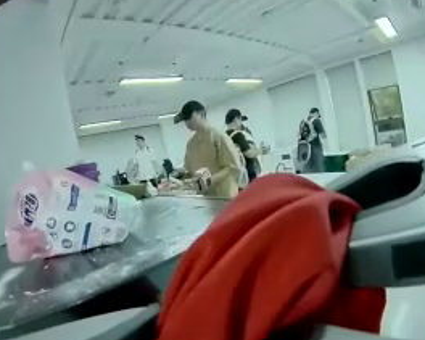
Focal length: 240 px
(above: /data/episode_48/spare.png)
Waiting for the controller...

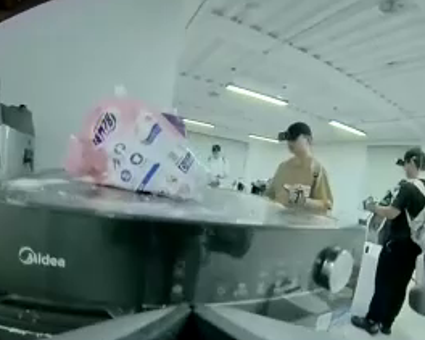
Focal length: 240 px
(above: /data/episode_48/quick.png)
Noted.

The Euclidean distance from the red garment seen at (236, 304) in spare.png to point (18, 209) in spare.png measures 47.9 cm.
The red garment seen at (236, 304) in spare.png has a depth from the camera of 8.2 cm.
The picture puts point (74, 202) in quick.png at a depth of 22.7 cm.
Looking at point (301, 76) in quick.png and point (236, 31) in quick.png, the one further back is point (301, 76) in quick.png.
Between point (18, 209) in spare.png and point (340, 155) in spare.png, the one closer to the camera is point (18, 209) in spare.png.
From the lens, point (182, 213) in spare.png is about 55.7 cm away.
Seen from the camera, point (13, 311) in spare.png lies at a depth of 21.4 cm.
